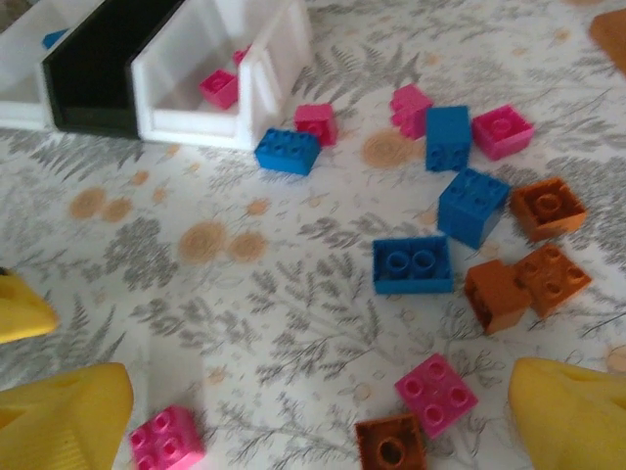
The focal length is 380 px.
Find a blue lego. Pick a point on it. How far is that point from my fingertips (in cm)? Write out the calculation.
Where the fingertips would meet: pixel (320, 380), depth ≈ 9.3 cm
Blue lego: pixel (448, 127), depth ≈ 27.9 cm
Forward = object depth − fingertip depth = 27.9 − 9.3 = 18.6 cm
Right of the fingertips ≈ 9.6 cm
Down from the fingertips ≈ -11.4 cm
Distance = √(forward² + right² + down²) = √(18.6² + 9.6² + (-11.4)²) = 23.8 cm
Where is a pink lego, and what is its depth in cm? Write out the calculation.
Pixel: (433, 391)
Edges: (414, 411), (459, 376)
Apparent size = √((459 − 414)² + (411 − 376)²) = 57 px
Actual size ≈ 3.0 cm
Depth = focal length × actual size / apparent size = 380 × 3.0 / 57 = 20.0 cm
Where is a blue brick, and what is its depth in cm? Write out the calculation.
Pixel: (409, 264)
Edges: (373, 267), (449, 264)
Apparent size = √((449 − 373)² + (267 − 264)²) = 76 px
Actual size ≈ 4.7 cm
Depth = focal length × actual size / apparent size = 380 × 4.7 / 76 = 23.5 cm
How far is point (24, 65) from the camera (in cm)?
46.5
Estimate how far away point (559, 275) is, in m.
0.215
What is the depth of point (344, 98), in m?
0.370
